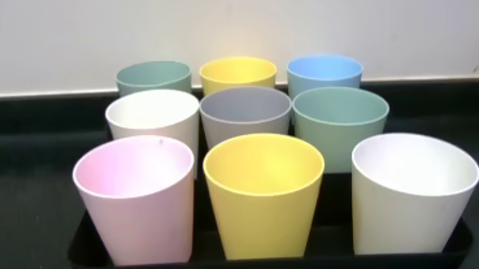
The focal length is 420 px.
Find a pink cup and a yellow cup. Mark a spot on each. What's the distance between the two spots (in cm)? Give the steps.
Pink cup: at (133, 173), depth: about 29.6 cm
Yellow cup: at (262, 166), depth: about 30.2 cm
Offset in the image plane: about 9.2 cm
Depth offset = 30.2 - 29.6 = 0.6 cm
Total distance = sqrt(offset in the image plane^2 + depth offset^2) = sqrt(9.2^2 + 0.6^2) = 9.2 cm
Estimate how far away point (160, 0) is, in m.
0.466
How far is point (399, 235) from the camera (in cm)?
26.0
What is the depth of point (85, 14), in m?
0.470
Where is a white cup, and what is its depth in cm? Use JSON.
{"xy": [416, 176], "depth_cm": 29.6}
